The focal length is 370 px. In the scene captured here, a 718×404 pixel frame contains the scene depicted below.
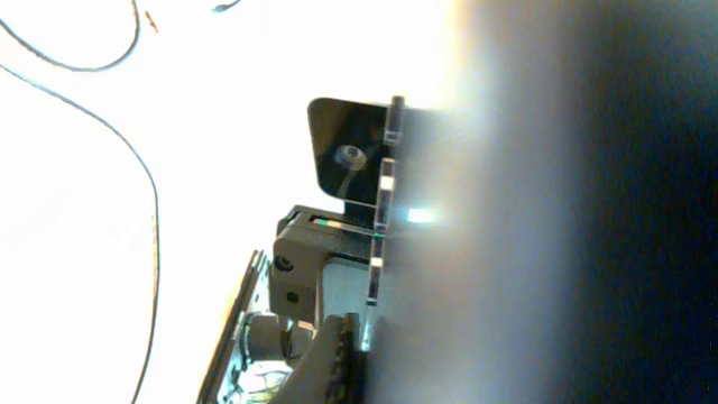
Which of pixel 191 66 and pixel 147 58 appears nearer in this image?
pixel 147 58

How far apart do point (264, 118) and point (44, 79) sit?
0.428 m

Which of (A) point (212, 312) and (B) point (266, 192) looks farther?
(B) point (266, 192)

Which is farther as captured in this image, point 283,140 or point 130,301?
point 283,140

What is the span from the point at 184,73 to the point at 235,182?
175 millimetres

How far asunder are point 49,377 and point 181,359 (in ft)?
0.499

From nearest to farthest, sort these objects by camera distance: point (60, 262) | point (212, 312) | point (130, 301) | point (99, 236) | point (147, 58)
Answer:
point (60, 262) → point (99, 236) → point (130, 301) → point (147, 58) → point (212, 312)

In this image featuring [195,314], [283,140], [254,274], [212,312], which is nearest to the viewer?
[195,314]

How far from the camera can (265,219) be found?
2.203 feet

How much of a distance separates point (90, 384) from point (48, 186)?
16.8 centimetres

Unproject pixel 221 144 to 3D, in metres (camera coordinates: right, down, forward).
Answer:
(-0.208, -0.089, 0.547)

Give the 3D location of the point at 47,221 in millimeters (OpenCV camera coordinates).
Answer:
(-245, 14, 284)

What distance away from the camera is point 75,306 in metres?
0.299

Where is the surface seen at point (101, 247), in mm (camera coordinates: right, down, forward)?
(-235, 40, 328)

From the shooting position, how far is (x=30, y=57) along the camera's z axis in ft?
0.929

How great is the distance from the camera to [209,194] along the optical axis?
504 mm

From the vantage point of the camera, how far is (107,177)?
34.1 centimetres

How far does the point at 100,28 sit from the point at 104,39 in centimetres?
1.0

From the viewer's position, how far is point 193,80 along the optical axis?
491 millimetres

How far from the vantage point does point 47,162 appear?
11.34 inches

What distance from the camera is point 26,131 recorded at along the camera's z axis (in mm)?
275

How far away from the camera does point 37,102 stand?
284 millimetres

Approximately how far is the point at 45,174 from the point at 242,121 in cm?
35.6
